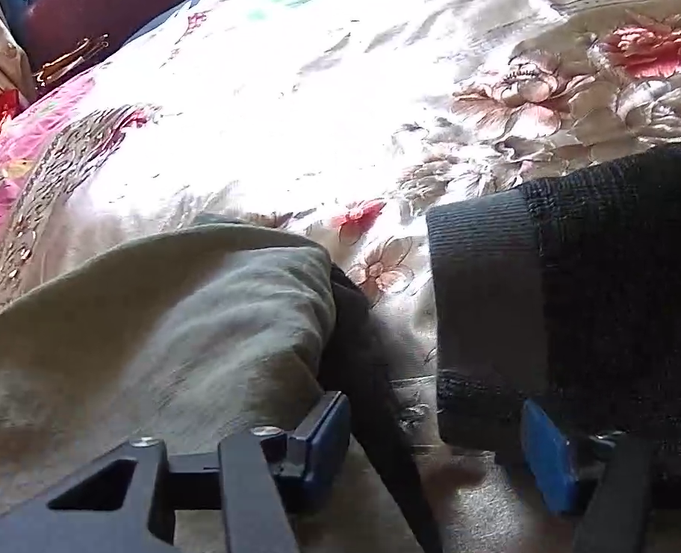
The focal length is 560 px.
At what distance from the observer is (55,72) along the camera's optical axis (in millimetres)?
1678

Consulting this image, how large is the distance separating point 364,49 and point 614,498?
51.4 centimetres

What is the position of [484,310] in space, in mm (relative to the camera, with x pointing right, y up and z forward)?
(50, -12, 188)

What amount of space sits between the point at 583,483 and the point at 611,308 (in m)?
0.103

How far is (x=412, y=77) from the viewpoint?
0.442 m

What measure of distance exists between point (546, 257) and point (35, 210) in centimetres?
63.6

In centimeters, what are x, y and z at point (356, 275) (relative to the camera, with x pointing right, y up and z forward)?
(0.8, 0.1, 29.5)

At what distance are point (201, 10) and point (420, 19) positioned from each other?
67.0 cm

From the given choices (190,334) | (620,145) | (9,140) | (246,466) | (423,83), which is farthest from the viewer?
(9,140)

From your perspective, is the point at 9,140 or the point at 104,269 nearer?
the point at 104,269

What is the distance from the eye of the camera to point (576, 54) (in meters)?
0.383

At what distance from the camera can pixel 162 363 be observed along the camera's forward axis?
0.631 feet

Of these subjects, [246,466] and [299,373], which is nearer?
[246,466]

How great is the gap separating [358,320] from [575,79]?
253 millimetres

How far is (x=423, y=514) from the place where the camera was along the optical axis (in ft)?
0.672

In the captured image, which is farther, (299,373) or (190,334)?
(190,334)

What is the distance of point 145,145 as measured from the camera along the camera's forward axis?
54.3cm

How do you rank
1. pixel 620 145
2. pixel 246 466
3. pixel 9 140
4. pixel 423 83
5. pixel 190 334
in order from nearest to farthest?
1. pixel 246 466
2. pixel 190 334
3. pixel 620 145
4. pixel 423 83
5. pixel 9 140

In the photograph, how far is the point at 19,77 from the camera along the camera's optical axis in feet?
5.920

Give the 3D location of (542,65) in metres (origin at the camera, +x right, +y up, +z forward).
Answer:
(0.152, 0.165, 0.388)

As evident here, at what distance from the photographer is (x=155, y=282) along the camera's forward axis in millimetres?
228

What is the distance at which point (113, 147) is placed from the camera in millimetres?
582

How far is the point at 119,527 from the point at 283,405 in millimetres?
91
